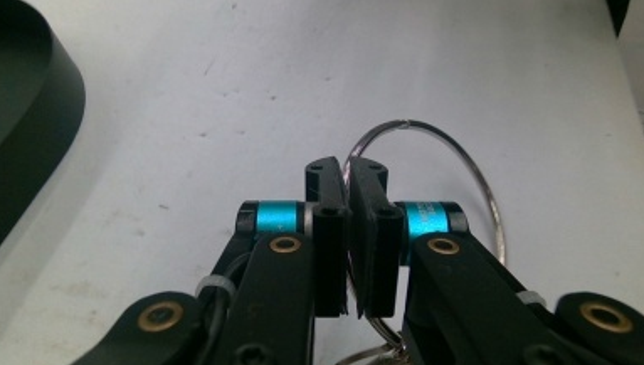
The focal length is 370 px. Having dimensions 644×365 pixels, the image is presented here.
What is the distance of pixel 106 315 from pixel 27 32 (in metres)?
0.170

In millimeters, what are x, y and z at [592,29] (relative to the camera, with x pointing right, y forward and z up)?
(171, 234, 97)

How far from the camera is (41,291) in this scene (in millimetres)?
141

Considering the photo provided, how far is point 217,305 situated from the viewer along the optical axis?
0.064 meters

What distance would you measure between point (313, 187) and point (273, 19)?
0.521 feet

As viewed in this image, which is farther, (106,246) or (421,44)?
(421,44)

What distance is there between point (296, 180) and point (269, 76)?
70 millimetres

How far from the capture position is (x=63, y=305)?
0.454 ft

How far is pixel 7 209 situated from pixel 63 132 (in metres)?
0.043

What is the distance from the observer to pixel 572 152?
0.606ft

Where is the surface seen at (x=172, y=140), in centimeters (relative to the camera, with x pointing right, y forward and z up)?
(-7.5, 18.0, 2.1)

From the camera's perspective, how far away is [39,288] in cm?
14.1

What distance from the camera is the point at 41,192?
163 millimetres

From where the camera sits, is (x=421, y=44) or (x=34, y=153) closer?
(x=34, y=153)

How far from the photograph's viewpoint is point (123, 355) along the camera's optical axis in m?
0.049

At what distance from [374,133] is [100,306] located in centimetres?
14.3

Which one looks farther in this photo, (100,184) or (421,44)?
(421,44)

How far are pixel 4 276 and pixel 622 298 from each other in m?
0.250

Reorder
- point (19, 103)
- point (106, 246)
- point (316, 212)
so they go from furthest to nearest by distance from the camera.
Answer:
point (19, 103)
point (106, 246)
point (316, 212)

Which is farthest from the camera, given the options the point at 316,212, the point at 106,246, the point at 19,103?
the point at 19,103

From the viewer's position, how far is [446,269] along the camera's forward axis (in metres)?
0.067

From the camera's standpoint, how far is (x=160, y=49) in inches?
8.39

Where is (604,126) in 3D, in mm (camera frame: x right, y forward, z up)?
(148, 194, 29)
